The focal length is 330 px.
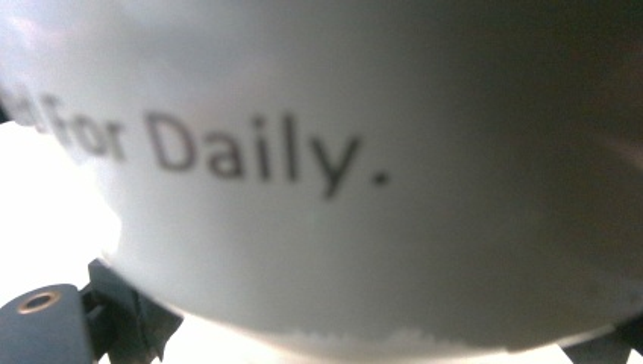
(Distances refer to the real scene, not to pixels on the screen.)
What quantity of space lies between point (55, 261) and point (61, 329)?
0.811 ft

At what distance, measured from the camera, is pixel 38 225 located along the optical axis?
0.284m

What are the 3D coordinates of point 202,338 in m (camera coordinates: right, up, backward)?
(-0.069, -0.092, -0.193)

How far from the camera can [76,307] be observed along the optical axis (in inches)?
2.58

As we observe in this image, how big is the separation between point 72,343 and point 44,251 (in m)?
0.268

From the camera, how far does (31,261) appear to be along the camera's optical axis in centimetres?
24.9

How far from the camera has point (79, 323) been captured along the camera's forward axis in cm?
6.2

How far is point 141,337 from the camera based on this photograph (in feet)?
0.240

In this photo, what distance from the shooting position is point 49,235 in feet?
0.892

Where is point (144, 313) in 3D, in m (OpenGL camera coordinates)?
(-0.039, -0.029, -0.073)

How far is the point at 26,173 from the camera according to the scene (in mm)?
352

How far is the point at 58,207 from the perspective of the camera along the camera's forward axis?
303 millimetres

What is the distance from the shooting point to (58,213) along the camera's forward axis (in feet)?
0.972

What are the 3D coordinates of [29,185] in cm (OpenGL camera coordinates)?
(-29.6, -0.3, -33.2)
